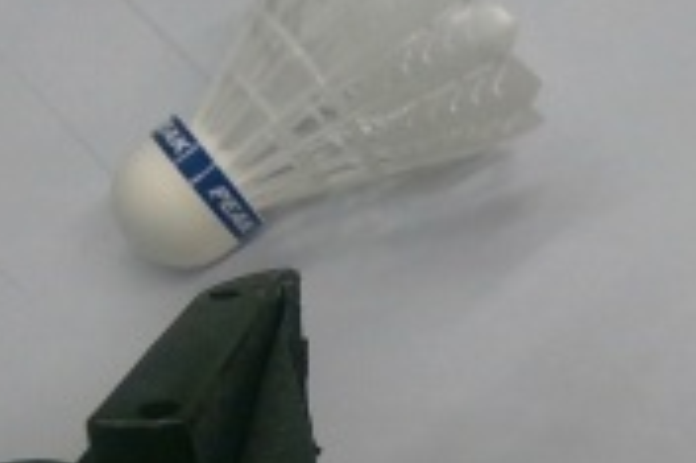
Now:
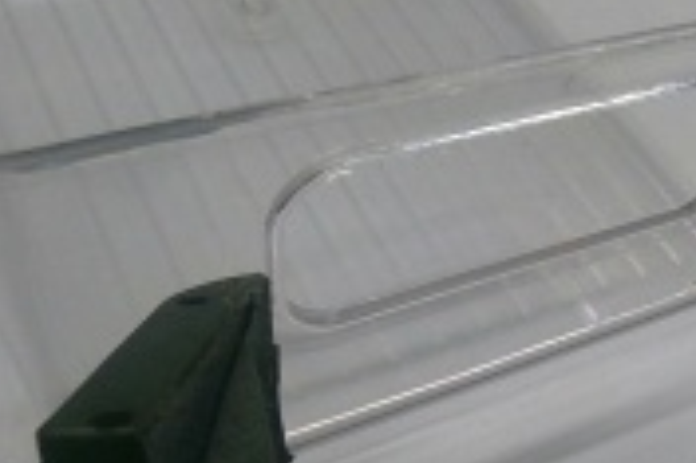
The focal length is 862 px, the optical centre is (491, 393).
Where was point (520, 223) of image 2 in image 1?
out of view
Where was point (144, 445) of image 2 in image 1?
on the gripper
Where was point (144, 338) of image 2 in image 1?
on the gripper
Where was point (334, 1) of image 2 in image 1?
out of view
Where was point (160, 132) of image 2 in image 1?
out of view
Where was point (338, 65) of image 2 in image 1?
out of view
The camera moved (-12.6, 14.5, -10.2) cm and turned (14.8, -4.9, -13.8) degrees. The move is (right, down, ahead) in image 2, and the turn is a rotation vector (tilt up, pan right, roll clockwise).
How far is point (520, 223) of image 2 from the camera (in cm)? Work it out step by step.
Match in image 1: out of view, so can't triangulate
Depth by eye ≈ 20.3 cm
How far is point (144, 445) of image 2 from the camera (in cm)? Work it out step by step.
Match in image 1: it moves with the camera, so can't triangulate
Depth by eye ≈ 7.1 cm
